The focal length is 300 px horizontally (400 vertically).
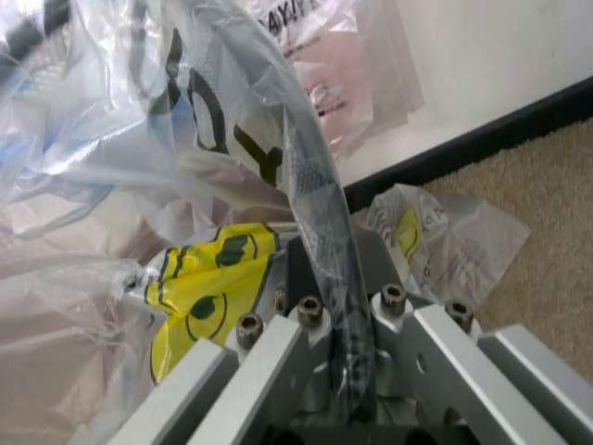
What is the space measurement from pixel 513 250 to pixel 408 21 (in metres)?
0.251

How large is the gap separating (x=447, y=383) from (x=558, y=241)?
0.411m

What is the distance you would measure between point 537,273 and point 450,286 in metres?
0.097

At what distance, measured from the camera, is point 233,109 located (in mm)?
94

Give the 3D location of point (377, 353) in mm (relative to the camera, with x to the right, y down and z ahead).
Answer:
(25, 29, 90)

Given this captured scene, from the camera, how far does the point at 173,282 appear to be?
131mm

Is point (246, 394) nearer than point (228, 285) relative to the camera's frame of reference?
Yes

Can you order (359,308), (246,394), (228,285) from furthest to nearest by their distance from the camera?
(228,285) → (359,308) → (246,394)

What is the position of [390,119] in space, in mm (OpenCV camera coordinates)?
(92, -75, 286)

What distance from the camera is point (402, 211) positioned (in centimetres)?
41.4

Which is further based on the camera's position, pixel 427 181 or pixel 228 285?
pixel 427 181

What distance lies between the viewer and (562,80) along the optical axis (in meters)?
0.385

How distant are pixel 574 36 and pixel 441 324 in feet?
1.462

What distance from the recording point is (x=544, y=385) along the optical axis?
61 millimetres

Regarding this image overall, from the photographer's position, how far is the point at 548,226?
37.3cm

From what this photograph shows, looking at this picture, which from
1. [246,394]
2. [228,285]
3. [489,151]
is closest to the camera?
[246,394]

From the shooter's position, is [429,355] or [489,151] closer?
[429,355]

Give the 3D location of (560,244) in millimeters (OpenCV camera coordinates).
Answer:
(322, 18, 360)

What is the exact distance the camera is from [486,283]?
380mm

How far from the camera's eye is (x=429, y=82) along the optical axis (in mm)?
387

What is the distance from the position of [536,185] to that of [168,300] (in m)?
0.467

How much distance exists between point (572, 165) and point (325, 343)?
0.469m

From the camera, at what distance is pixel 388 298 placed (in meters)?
0.087
